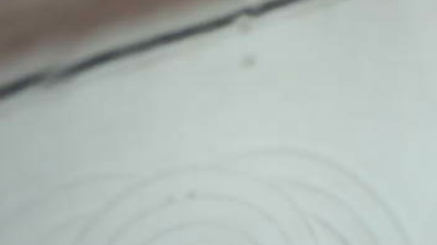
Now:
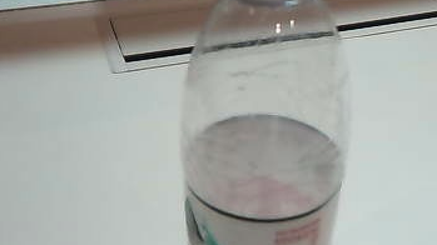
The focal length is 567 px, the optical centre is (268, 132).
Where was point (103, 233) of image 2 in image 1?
out of view
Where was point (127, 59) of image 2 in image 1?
out of view
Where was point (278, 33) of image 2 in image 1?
moved
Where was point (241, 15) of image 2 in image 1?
moved
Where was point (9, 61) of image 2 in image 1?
out of view
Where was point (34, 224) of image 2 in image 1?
out of view
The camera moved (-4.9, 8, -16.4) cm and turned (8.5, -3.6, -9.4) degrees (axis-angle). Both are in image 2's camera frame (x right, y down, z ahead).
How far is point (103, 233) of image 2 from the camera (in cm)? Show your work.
Same point in image 1: out of view, so can't triangulate
Estimated depth ≈ 35.9 cm
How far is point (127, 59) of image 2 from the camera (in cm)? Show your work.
Same point in image 1: out of view, so can't triangulate
Estimated depth ≈ 52.9 cm
